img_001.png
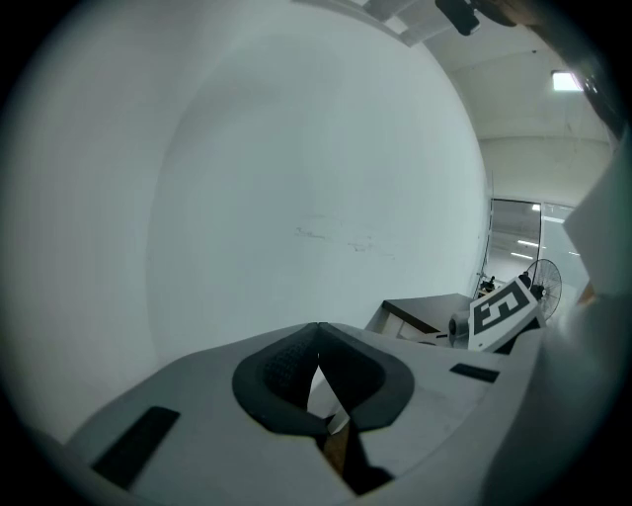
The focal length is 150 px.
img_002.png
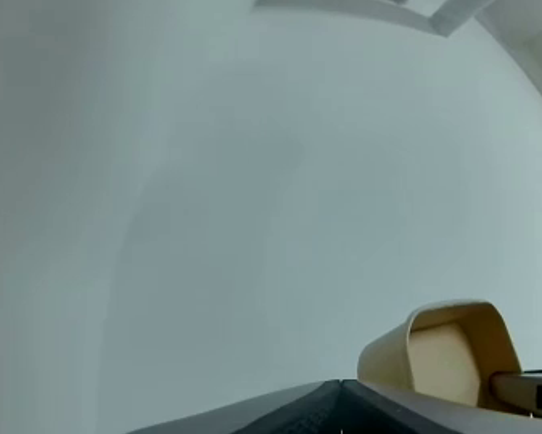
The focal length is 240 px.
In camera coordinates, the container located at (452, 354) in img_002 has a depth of 15 centimetres.
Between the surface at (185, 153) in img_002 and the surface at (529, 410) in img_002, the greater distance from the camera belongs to the surface at (185, 153) in img_002.
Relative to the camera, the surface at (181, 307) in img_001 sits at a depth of 20 centimetres.
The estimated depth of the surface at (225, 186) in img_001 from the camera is 20 centimetres.
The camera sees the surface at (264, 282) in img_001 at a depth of 26 centimetres.
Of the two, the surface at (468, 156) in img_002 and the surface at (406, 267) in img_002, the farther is the surface at (468, 156) in img_002.
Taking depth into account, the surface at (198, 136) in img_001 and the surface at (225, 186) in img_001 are 10 centimetres apart.
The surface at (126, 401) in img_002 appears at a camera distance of 28 centimetres.
